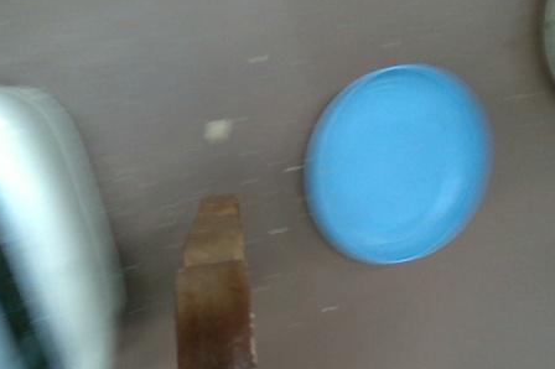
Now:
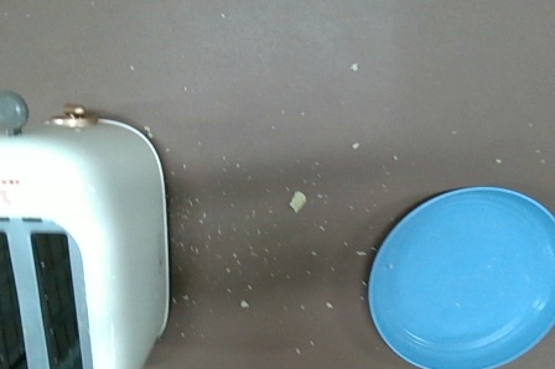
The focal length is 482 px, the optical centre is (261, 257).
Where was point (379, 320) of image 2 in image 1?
[331, 227]
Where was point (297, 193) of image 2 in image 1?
[213, 123]
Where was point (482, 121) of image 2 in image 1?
[365, 8]
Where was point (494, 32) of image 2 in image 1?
out of view
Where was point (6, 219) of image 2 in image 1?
out of view
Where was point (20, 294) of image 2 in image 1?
out of view
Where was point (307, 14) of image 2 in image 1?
out of view
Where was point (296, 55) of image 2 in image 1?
out of view
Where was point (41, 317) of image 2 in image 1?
out of view
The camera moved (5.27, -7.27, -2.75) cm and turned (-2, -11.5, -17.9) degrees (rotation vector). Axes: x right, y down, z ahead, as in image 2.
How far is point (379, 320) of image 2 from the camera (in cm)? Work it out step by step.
Same point in image 1: (331, 227)
Lens distortion: small
Without the rotation = (331, 227) rotated by (2, 11.5, 17.9) degrees = (442, 248)
Parallax in y = 248 - 320 = -72 px
Pixels from centre = 248 - 257 = -9 px
Depth = (focal length * move down - pixels from centre * move ahead) / parallax = (482 * (-7.27) - (-9) * (-2.75)) / (-72) = (-3504.14 - 24.75) / (-72) = -3528.89 / (-72) = 49.0 cm
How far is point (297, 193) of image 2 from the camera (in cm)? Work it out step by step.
Same point in image 1: (213, 123)
Lens distortion: small
Without the rotation = (213, 123) rotated by (2, 11.5, 17.9) degrees = (356, 110)
Parallax in y = 110 - 193 = -83 px
Pixels from centre = 110 - 257 = -147 px
Depth = (focal length * move down - pixels from centre * move ahead) / parallax = (482 * (-7.27) - (-147) * (-2.75)) / (-83) = (-3504.14 - 404.25) / (-83) = -3908.39 / (-83) = 47.1 cm
